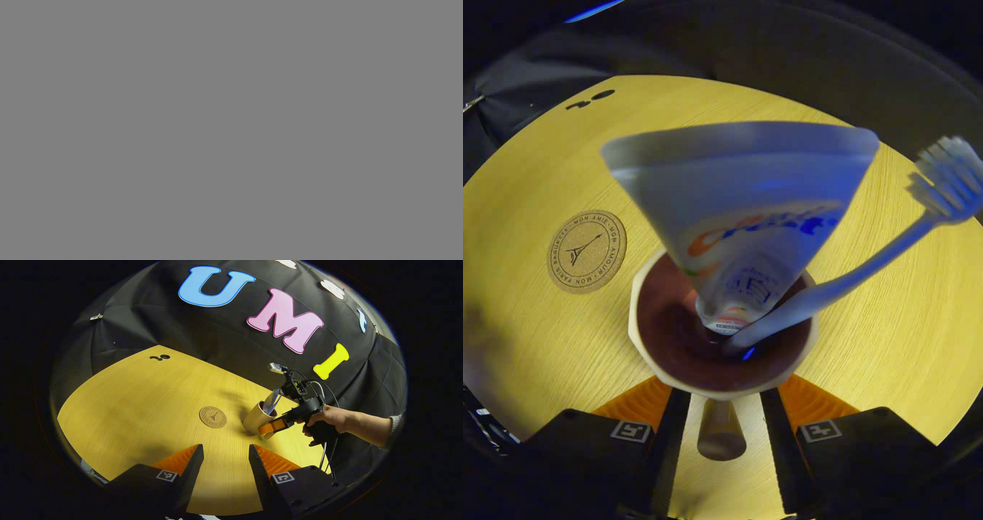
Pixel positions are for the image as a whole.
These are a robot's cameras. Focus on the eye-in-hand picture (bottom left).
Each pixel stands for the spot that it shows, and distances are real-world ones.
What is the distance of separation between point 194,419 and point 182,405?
6.6 centimetres

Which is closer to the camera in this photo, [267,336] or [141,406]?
[141,406]

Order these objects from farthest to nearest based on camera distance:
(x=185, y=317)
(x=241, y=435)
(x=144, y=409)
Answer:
(x=185, y=317), (x=241, y=435), (x=144, y=409)

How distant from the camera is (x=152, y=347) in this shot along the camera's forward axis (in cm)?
55.2

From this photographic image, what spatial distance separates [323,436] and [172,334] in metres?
0.81

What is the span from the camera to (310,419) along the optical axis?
235 mm

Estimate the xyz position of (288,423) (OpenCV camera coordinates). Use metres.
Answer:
(0.143, 0.095, 0.262)

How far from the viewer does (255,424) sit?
1.147ft

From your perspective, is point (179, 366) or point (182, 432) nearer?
point (182, 432)

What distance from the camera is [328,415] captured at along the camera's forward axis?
19.3cm

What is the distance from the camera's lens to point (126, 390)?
0.839 feet

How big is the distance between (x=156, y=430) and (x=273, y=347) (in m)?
0.64

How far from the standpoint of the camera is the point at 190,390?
414 millimetres

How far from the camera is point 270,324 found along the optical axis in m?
0.48

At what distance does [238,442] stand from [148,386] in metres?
0.35

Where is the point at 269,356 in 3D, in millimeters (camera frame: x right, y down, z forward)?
(207, -212, 603)

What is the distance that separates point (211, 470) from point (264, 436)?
0.650 feet

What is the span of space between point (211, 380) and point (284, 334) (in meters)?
0.45

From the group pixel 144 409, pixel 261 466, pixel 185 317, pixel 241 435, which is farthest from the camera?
pixel 185 317

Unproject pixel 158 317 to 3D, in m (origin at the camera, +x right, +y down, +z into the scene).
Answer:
(-0.400, -0.465, 0.447)

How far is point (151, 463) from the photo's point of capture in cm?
15.2

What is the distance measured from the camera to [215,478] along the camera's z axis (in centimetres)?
19.0

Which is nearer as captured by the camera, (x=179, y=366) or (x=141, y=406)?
(x=141, y=406)
